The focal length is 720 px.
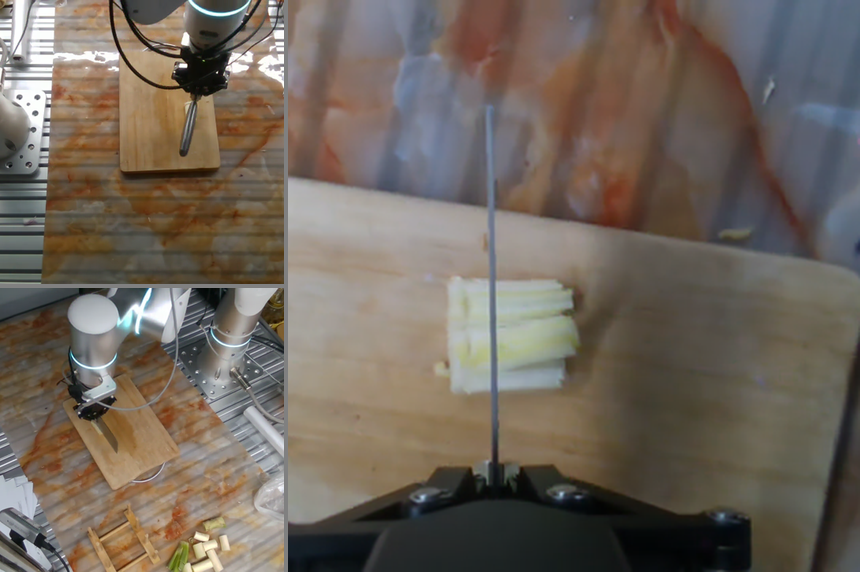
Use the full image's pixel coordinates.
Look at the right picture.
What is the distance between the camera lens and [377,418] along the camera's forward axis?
1.072 feet

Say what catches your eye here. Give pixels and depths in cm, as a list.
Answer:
- scallions (506, 336): 32.2 cm

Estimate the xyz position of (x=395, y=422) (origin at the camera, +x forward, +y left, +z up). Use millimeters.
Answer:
(327, 83, -63)

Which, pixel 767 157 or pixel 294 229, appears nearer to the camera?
pixel 294 229

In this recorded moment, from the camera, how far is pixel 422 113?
329 mm

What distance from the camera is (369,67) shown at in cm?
32.5

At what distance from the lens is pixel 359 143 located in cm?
32.9

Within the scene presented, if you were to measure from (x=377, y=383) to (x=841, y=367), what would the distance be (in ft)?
0.695

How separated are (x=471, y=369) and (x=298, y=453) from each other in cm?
9.1

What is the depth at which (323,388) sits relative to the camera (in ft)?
1.061

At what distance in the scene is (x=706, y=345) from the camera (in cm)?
33.4

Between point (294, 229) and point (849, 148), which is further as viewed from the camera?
point (849, 148)

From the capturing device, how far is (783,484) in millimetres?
344

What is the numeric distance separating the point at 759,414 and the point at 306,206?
0.744 ft

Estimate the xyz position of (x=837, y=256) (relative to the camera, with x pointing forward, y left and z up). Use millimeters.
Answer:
(350, -122, 14)

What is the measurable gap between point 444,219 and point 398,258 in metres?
0.027

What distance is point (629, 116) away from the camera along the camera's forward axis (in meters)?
0.336
